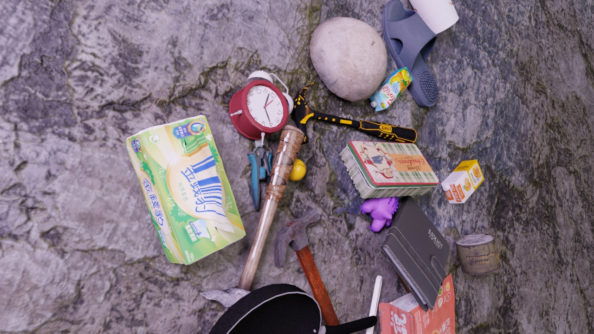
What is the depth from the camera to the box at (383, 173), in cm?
86.7
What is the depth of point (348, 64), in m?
0.80
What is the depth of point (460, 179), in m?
1.04
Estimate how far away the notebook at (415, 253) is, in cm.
87.7
